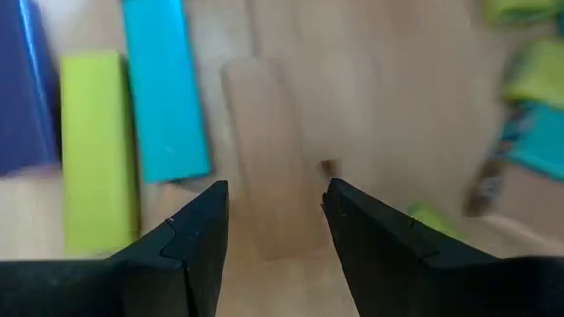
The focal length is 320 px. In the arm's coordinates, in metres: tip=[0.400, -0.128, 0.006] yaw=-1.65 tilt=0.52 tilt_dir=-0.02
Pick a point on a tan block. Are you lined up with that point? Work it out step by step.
Tan block: at (261, 141)
Where the gripper would land: (279, 194)
Offset right in the image ≈ -0.007 m
Offset up in the image ≈ 0.021 m
Image right, in the arm's axes = (cos(yaw), sin(yaw)) = (cos(-1.65), sin(-1.65)) = (-0.079, -0.997)
Image up, in the arm's axes = (-sin(yaw), cos(yaw)) = (0.997, -0.079)
Move = offset right * image right + offset up * image up = -0.007 * (-0.079, -0.997) + 0.021 * (0.997, -0.079) = (0.021, 0.005) m
New position = tip + move = (0.400, -0.128) + (0.021, 0.005) = (0.421, -0.123) m
Length of the move = sqrt(0.021^2 + 0.005^2) = 0.022 m
Lined up (within 0.02 m)? 0.022 >= 0.02, so no
